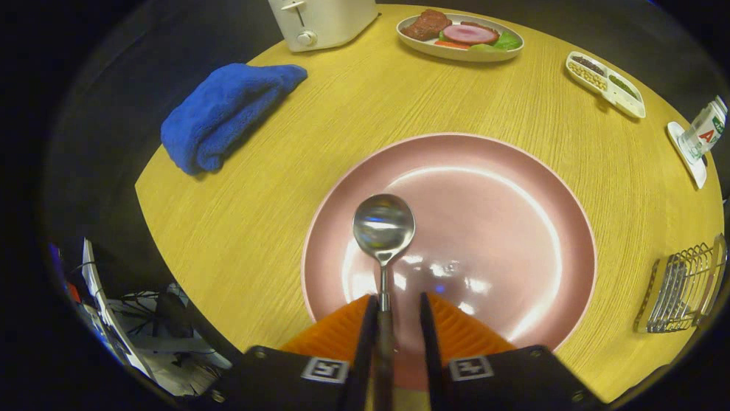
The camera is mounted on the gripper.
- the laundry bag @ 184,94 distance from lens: not visible
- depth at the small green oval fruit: not in frame
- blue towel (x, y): 225,114
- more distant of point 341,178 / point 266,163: point 266,163
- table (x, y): 365,114
